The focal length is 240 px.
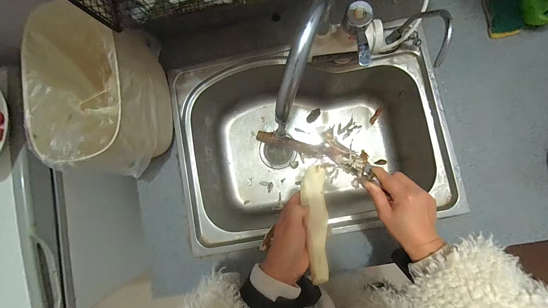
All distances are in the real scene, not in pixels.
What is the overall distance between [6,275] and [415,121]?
4.679 ft

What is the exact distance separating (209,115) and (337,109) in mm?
369

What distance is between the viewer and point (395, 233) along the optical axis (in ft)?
1.123

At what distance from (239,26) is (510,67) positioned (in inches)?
23.10

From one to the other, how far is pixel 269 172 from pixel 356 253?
32.5cm

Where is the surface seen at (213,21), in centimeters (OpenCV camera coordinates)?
(-13.4, -29.0, 52.5)

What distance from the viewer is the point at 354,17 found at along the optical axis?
15.13 inches

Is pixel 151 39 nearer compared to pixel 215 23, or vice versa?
pixel 151 39

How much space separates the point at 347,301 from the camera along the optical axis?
36.0 centimetres

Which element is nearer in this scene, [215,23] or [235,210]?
[215,23]

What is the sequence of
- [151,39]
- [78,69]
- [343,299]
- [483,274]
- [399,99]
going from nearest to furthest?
1. [483,274]
2. [343,299]
3. [78,69]
4. [151,39]
5. [399,99]

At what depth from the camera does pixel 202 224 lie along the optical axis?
0.531m

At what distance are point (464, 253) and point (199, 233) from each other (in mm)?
463

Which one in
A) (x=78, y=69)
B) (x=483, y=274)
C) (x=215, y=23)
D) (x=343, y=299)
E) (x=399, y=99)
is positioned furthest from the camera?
(x=399, y=99)

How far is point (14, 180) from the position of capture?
49.4cm

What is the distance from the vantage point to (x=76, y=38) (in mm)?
430

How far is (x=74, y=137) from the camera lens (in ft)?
1.218

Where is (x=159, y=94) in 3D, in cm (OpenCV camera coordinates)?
(-23.3, -12.1, 48.8)

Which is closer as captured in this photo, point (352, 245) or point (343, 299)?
point (343, 299)

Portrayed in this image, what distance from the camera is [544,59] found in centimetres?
49.1

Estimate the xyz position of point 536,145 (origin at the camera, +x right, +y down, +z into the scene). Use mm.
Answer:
(527, -16, 481)

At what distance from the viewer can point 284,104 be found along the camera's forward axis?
30.0 cm

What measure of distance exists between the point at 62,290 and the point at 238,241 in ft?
1.293
